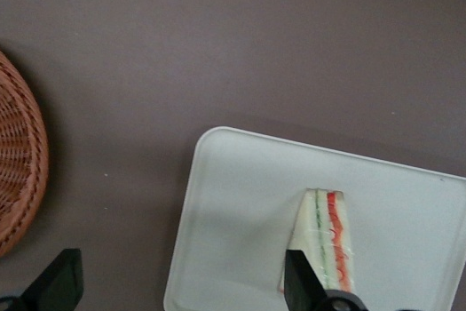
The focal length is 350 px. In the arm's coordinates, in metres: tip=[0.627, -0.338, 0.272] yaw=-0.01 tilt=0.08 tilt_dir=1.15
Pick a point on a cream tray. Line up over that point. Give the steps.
Cream tray: at (236, 210)
Spot straight below the gripper: (194, 166)
Gap right in the image ~ 0.054 m
Gap up in the image ~ -0.057 m
Image right, in the arm's axes = (cos(yaw), sin(yaw)) = (cos(-0.01), sin(-0.01)) = (1.000, -0.010)
Image up, in the arm's axes = (-sin(yaw), cos(yaw)) = (0.010, 1.000)
Move = gap right * image right + gap up * image up = 0.054 * (1.000, -0.010) + (-0.057) * (0.010, 1.000) = (0.053, -0.058) m
New position = tip + move = (0.627, -0.338) + (0.053, -0.058) = (0.680, -0.396) m
Length of the move = sqrt(0.053**2 + (-0.058)**2) = 0.079 m
Lined up already (within 0.02 m)? 0.079 >= 0.02, so no
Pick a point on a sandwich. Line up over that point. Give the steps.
Sandwich: at (327, 236)
Spot straight below the gripper: (194, 166)
Gap right in the image ~ 0.152 m
Gap up in the image ~ -0.076 m
Image right, in the arm's axes = (cos(yaw), sin(yaw)) = (cos(-0.01), sin(-0.01)) = (1.000, -0.010)
Image up, in the arm's axes = (-sin(yaw), cos(yaw)) = (0.010, 1.000)
Move = gap right * image right + gap up * image up = 0.152 * (1.000, -0.010) + (-0.076) * (0.010, 1.000) = (0.151, -0.078) m
New position = tip + move = (0.627, -0.338) + (0.151, -0.078) = (0.778, -0.416) m
Length of the move = sqrt(0.151**2 + (-0.078)**2) = 0.170 m
Lined up already (within 0.02 m)? 0.170 >= 0.02, so no
